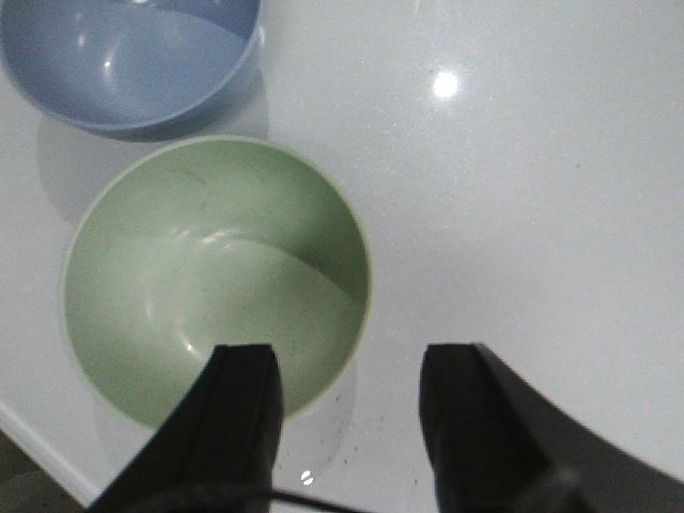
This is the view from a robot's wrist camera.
The camera sees point (x=320, y=347) at a depth of two hundred fifty-two millimetres.
Of point (x=558, y=445) and point (x=253, y=118), the camera is closer to point (x=558, y=445).
Point (x=594, y=496) has a depth from the camera of sixty-seven millimetres.
Point (x=306, y=71) appears at a camera distance of three hundred eleven millimetres.
The distance from the camera to point (x=522, y=66) is three hundred five millimetres.
Point (x=522, y=66) and point (x=306, y=71) sit about one hundred twenty-five millimetres from each other.
